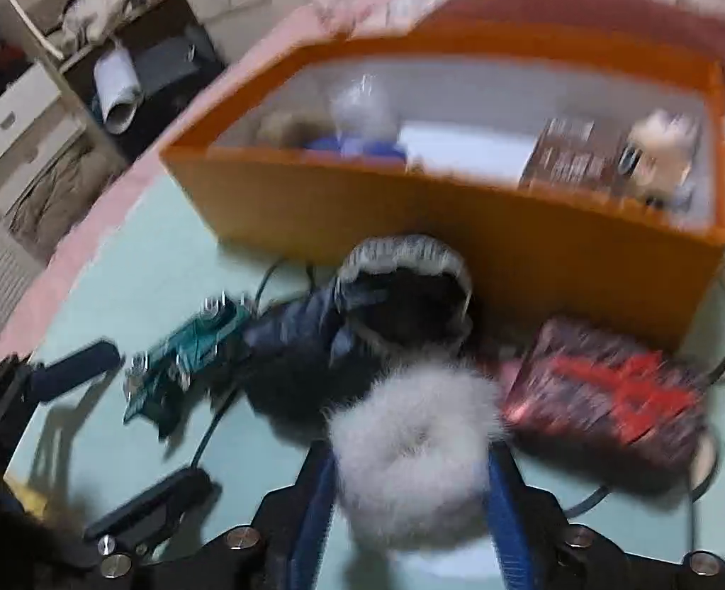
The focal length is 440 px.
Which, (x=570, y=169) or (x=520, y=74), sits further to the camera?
(x=520, y=74)

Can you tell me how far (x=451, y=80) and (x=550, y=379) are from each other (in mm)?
176

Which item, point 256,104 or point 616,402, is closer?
point 616,402

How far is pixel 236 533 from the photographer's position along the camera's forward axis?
75mm

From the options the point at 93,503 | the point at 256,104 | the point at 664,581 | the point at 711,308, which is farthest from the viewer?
the point at 256,104

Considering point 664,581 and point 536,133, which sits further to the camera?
point 536,133

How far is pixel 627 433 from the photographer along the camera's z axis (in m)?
0.10

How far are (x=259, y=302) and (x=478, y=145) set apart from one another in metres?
0.14

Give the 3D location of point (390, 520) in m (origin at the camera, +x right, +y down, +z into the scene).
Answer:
(0.007, 0.060, 0.106)

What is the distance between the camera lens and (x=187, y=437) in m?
0.16

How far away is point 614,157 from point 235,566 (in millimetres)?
193

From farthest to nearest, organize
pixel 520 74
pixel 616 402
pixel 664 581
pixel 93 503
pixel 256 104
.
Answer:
1. pixel 256 104
2. pixel 520 74
3. pixel 93 503
4. pixel 616 402
5. pixel 664 581

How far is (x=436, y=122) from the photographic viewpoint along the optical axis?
24.1 centimetres

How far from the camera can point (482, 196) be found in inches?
4.24

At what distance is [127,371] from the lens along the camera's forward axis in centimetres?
15.6

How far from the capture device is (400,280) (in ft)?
0.37

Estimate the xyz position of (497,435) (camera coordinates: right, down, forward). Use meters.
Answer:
(0.037, 0.038, 0.111)

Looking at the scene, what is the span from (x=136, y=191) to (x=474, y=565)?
85.6cm

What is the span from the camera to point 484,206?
0.11m

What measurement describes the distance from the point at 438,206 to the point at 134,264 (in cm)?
22.1

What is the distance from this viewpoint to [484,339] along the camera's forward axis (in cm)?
14.4

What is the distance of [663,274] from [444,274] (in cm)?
5.8

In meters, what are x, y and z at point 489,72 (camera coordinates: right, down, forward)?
(0.061, -0.115, 0.196)
